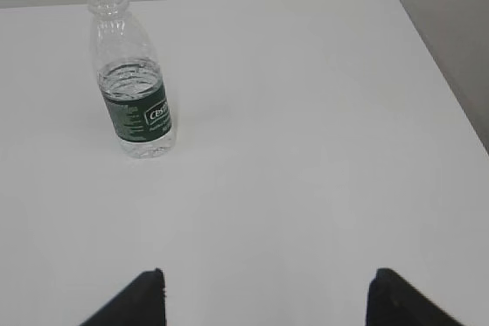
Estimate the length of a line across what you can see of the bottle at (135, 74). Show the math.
True size: about 5.7 cm
Endpoints: (98, 84), (159, 68)
Size in the image = sqrt((159 - 98)^2 + (84 - 68)^2) = 63 px
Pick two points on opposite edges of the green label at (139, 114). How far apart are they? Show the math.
True size: about 5.6 cm
Endpoints: (112, 120), (168, 109)
Size in the image = sqrt((168 - 112)^2 + (120 - 109)^2) = 57 px
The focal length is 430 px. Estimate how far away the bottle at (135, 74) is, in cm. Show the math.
Depth = focal length * true size / size in the image = 430 * 5.7 / 63 = 38.9 cm
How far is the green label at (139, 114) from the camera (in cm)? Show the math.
Depth = focal length * true size / size in the image = 430 * 5.6 / 57 = 42.2 cm
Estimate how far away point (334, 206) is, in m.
0.42
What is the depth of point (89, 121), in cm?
49.9
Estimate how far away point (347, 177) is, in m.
0.44
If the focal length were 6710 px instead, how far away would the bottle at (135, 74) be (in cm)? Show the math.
Depth = focal length * true size / size in the image = 6710 * 5.7 / 63 = 607.1 cm
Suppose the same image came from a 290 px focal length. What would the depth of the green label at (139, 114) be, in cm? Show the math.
Depth = focal length * true size / size in the image = 290 * 5.6 / 57 = 28.5 cm
